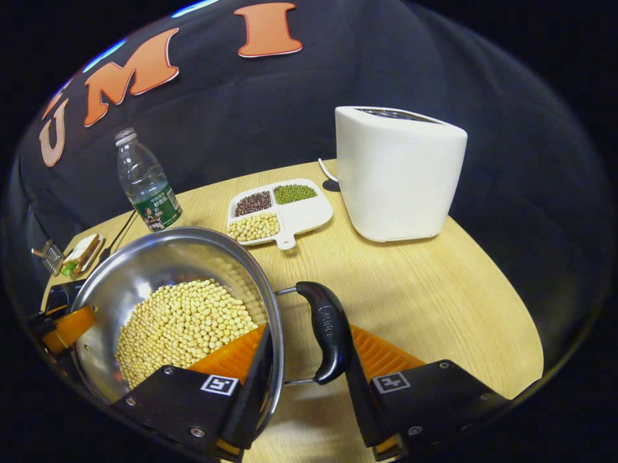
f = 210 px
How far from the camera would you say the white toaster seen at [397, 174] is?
approximately 171 millimetres

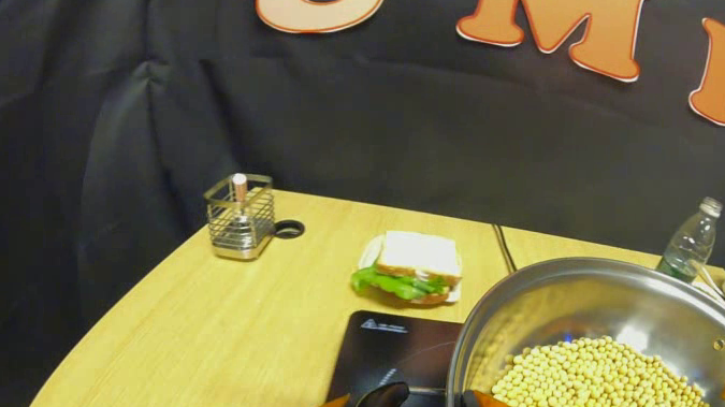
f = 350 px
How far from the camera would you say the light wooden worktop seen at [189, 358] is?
approximately 298 millimetres

